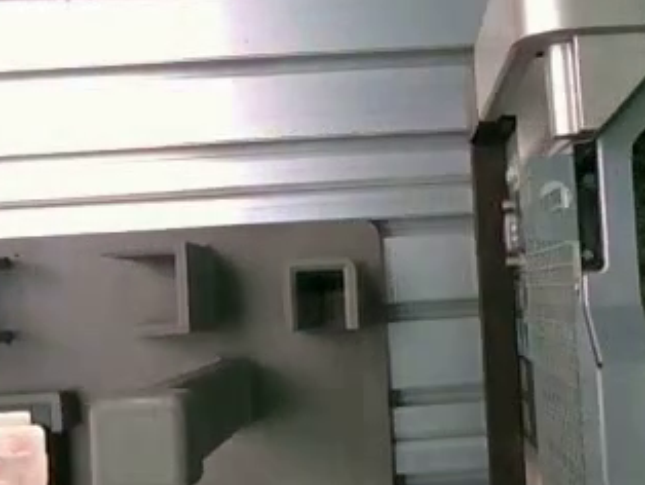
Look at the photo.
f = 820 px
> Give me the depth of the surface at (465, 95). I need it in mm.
379 mm
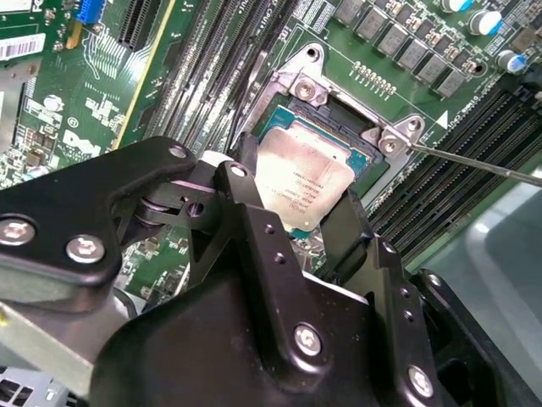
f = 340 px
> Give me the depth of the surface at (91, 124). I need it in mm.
166 mm
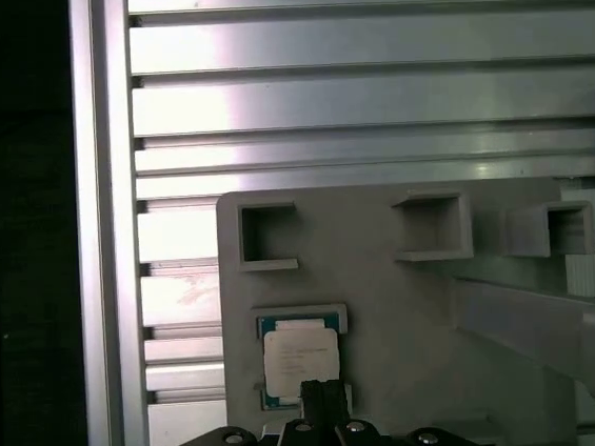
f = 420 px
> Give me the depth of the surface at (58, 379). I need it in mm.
1062 mm
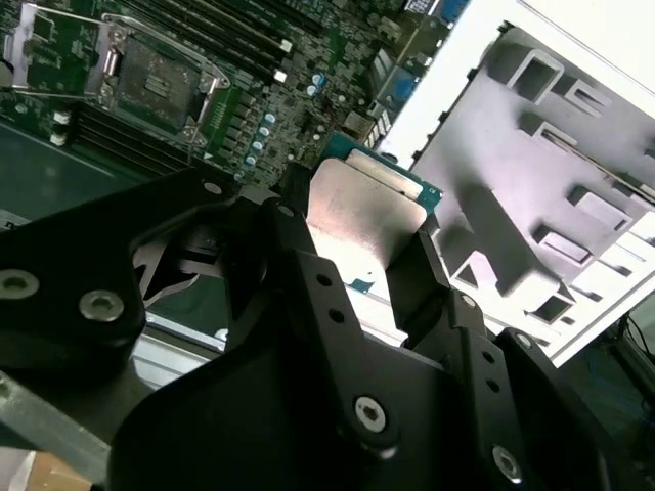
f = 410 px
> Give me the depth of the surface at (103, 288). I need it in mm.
68 mm
